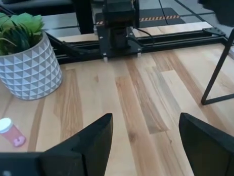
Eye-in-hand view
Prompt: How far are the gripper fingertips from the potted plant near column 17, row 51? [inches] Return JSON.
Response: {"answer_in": 13.1}

